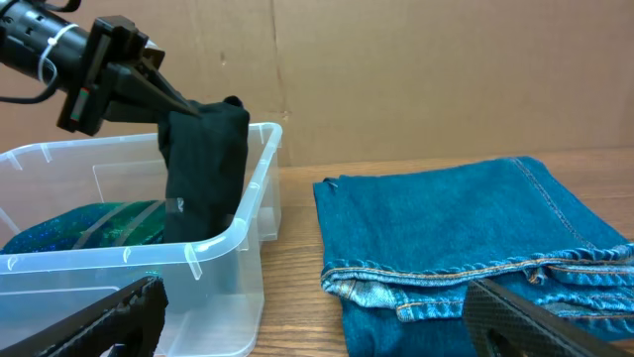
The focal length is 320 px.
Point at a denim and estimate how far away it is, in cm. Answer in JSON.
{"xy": [428, 231], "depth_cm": 33.6}
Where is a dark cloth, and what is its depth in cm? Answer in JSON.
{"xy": [203, 149], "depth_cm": 30.3}
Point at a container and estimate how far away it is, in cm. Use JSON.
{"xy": [64, 175], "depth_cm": 48.1}
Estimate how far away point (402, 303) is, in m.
0.25
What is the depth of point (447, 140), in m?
0.61
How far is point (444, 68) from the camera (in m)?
0.56
